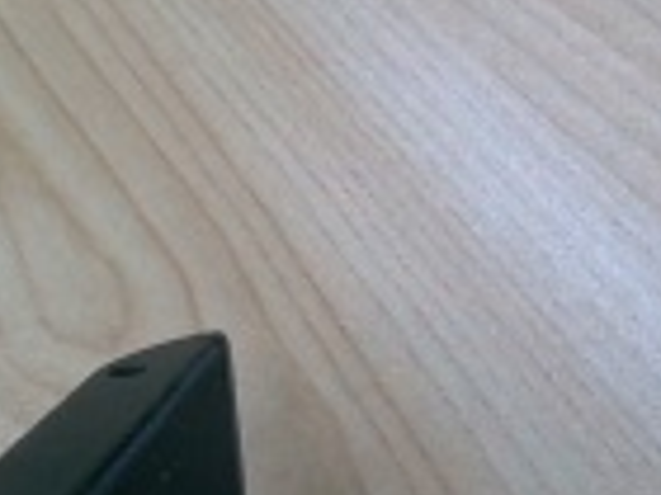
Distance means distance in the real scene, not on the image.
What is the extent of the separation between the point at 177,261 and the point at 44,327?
1.6cm

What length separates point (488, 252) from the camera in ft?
0.391

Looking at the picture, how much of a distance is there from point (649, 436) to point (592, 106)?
4.5 cm

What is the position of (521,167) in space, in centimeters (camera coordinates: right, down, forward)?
(2.4, -1.0, 12.5)

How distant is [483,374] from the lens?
0.364 feet

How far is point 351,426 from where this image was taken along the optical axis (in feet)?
0.362

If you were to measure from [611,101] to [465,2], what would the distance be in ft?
0.085

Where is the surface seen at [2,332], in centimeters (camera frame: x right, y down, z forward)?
(-3.6, 1.0, 12.4)

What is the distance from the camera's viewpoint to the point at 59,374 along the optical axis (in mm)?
120

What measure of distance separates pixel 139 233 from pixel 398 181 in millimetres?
31

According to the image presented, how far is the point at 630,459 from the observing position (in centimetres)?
10.2

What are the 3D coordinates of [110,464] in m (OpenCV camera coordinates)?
(-0.013, 0.014, 0.067)

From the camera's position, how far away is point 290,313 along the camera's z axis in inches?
4.69

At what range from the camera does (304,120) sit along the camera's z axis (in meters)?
0.134

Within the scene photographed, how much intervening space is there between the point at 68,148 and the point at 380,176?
0.128 ft

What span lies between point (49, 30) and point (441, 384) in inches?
2.93

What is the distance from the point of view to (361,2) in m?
0.144

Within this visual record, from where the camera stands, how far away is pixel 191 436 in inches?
3.03
